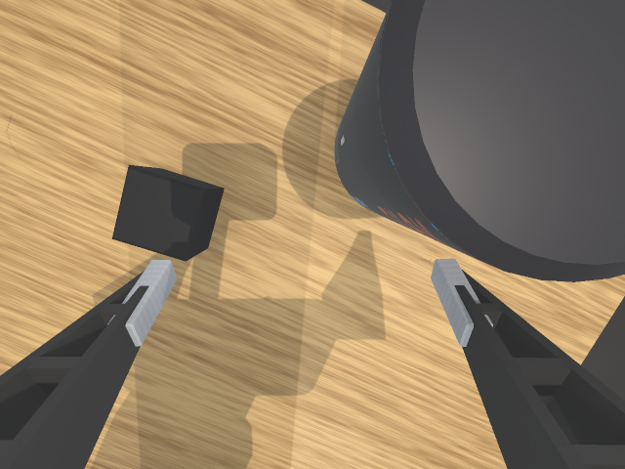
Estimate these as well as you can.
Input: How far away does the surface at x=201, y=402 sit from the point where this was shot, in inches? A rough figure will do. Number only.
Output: 7
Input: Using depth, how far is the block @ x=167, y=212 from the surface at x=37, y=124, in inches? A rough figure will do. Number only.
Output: 4
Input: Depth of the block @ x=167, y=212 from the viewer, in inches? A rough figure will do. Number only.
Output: 5
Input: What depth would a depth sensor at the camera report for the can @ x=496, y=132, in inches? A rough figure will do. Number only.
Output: 2
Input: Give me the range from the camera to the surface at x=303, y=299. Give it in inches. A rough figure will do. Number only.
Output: 7
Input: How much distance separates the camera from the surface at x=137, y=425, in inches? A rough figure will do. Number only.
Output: 8
